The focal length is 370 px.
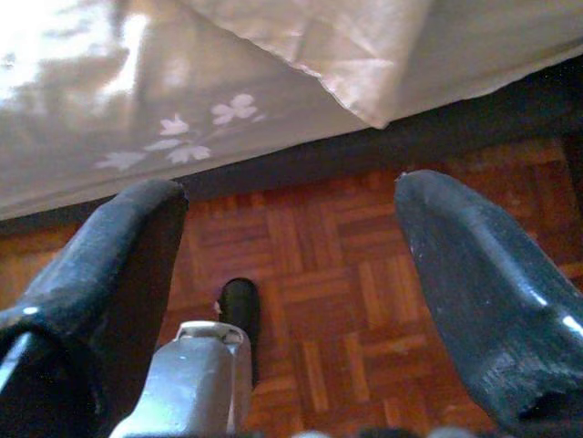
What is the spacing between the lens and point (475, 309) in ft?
0.217

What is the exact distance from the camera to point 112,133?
1.144 ft

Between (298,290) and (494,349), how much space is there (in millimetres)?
626

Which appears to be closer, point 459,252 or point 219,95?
point 459,252

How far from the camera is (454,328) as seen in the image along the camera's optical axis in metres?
0.074

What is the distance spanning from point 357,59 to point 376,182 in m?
0.440

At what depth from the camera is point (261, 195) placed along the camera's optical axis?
0.669m

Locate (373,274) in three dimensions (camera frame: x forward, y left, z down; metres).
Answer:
(0.678, -0.147, 0.105)

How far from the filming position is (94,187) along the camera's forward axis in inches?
18.29

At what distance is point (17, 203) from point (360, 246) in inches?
20.66

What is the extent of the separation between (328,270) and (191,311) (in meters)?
0.265

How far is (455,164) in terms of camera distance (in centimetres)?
73.0

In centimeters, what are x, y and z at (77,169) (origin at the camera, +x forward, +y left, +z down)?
(40.1, 23.9, -5.3)

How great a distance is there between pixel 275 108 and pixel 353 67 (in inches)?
5.36

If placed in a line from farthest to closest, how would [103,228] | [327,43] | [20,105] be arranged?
1. [20,105]
2. [327,43]
3. [103,228]

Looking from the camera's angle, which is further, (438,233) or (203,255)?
(203,255)

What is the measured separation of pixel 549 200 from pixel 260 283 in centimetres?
59.4

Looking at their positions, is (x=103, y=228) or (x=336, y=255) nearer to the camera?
(x=103, y=228)

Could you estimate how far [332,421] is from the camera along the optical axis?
69.0cm

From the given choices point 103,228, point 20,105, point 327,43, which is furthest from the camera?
point 20,105

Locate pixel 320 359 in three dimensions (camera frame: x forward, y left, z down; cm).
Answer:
(68.2, -4.8, 26.3)

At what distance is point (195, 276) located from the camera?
67.5cm

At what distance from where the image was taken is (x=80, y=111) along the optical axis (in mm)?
306
